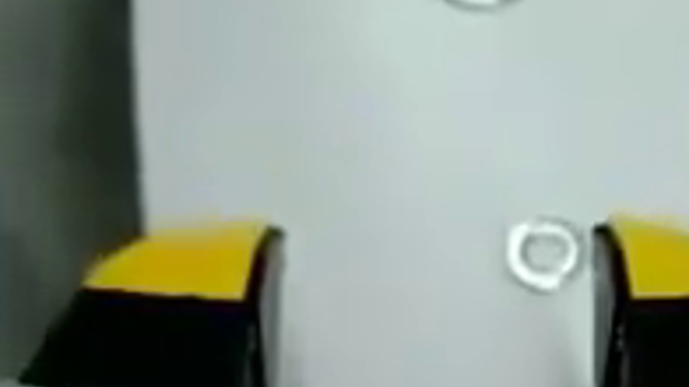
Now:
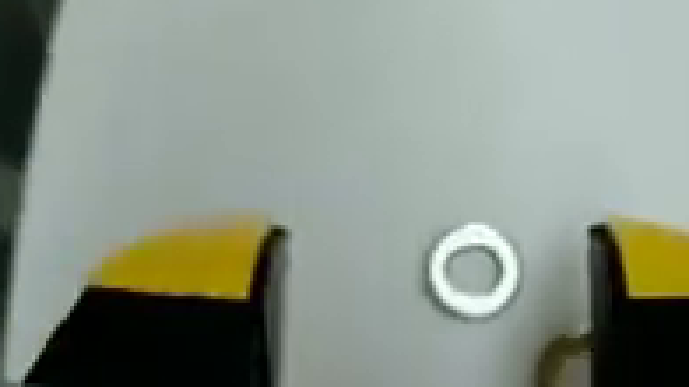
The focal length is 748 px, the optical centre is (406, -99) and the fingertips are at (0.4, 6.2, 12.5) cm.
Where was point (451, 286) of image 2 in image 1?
[527, 267]
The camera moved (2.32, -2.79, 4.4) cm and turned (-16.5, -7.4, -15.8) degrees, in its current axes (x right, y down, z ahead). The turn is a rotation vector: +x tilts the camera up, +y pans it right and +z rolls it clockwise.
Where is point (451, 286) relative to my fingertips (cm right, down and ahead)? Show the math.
Match in image 1: (527, 267)
Lens distortion: significant, but it mostly cancels in the depth
Corrected for the turn = (527, 267) rotated by (16.5, 7.4, 15.8) degrees = (542, 64)
Shift in y = 64 − 286 = -222 px
Pixels from centre = 64 − (-99) = 163 px
Depth = (focal length × move down − pixels from centre × move ahead) ÷ shift = (748 × (-2.79) − 163 × 4.4) ÷ (-222) = (-2086.92 − 717.2) ÷ (-222) = -2804.12 ÷ (-222) = 12.6 cm
Right of the camera ≈ 0.8 cm
Down from the camera ≈ 7.1 cm
From the fingertips = (right, down, depth) − fingertips = (0.8, 7.1, 12.6) − (0.4, 6.2, 12.5) = (0.4, 0.9, 0.1) cm
Between the fingers? maybe
